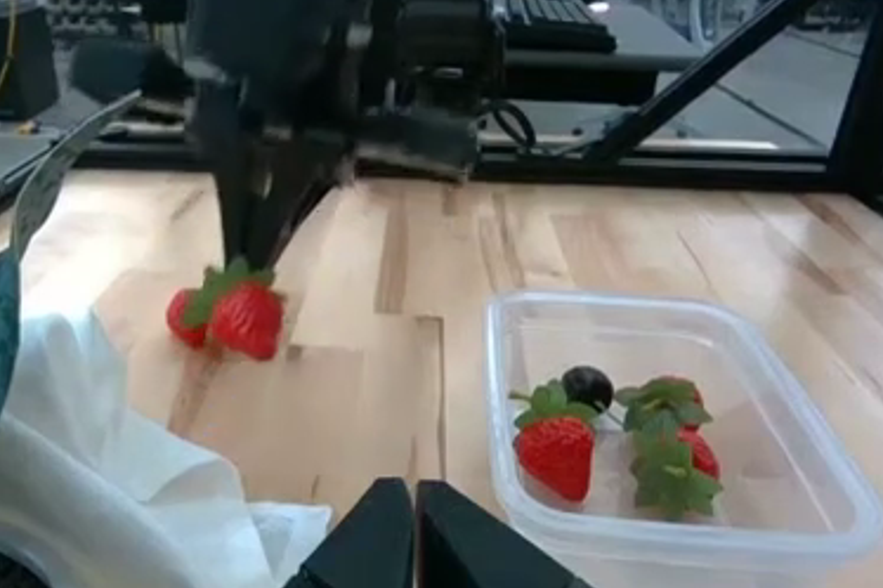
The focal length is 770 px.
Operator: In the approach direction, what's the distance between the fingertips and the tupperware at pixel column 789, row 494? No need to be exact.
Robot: 0.17 metres
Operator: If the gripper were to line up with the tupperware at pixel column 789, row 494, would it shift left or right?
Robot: right
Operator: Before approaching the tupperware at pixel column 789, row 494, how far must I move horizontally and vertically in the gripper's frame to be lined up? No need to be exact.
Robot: 0.17 metres to the right, 0.09 metres down
